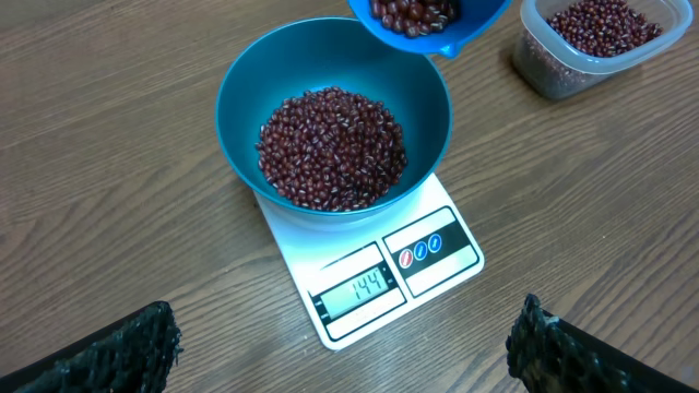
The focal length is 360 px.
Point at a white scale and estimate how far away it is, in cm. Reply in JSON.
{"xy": [375, 263], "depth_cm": 29.0}
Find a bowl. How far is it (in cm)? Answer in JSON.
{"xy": [321, 52], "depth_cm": 30.1}
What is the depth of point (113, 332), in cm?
7.4
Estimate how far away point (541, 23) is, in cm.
32.9
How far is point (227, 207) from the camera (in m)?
0.323
